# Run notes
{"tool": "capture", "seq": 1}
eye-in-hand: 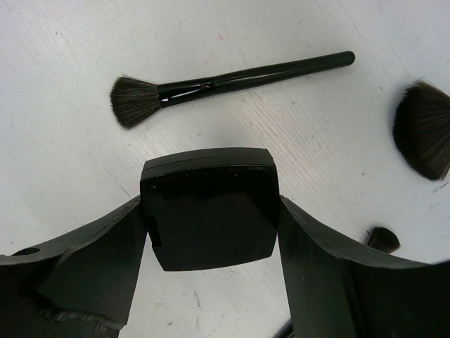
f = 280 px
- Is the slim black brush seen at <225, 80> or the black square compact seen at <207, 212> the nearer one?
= black square compact
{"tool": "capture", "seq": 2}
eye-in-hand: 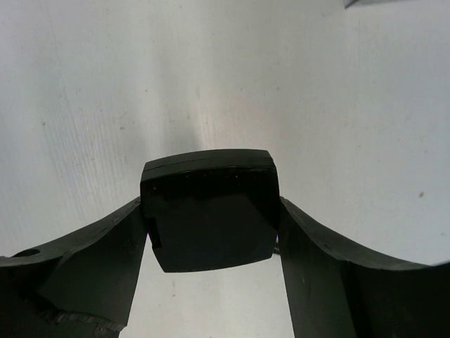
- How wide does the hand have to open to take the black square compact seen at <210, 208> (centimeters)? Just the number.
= 6.7
